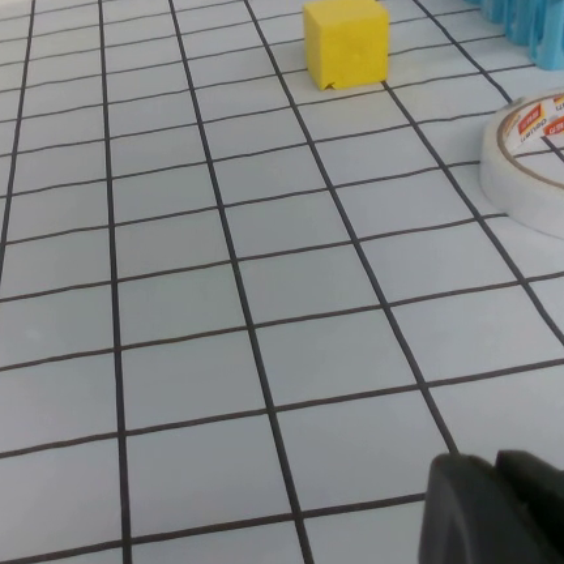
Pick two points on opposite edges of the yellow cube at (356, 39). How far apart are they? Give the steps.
Physical size ≈ 4.6 cm
Edge pixels: (306, 44), (388, 37)
Size in pixels = √((388 − 306)² + (44 − 37)²) = 82 px
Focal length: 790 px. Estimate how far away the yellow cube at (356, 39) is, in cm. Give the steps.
Distance from the camera = focal length × physical size ÷ size in pixels = 790 × 4.6 ÷ 82 = 44.3 cm
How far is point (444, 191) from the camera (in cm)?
36.8
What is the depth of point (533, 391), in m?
0.27
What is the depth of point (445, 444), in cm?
25.5
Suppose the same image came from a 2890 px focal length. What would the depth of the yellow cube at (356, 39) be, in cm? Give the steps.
Distance from the camera = focal length × physical size ÷ size in pixels = 2890 × 4.6 ÷ 82 = 162.1 cm
